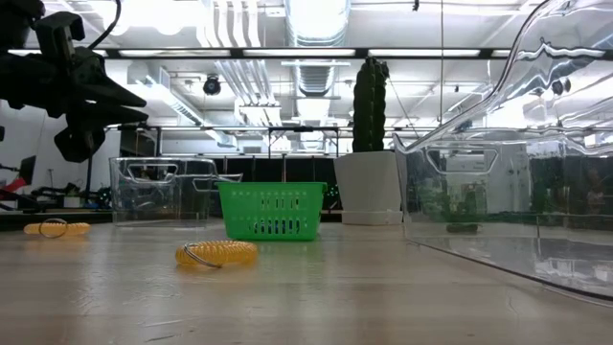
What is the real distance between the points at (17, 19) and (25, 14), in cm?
1.1
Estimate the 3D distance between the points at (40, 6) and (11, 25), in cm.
4.7
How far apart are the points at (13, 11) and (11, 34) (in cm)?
2.7
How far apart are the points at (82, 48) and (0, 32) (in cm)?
8.1
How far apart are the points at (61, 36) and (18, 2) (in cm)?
9.4
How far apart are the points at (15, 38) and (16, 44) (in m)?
0.009
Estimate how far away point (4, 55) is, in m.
0.36
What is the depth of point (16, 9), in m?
0.37
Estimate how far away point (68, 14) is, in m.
0.35
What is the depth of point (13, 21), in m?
0.37
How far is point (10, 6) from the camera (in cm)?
36.4
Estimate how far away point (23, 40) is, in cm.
38.4
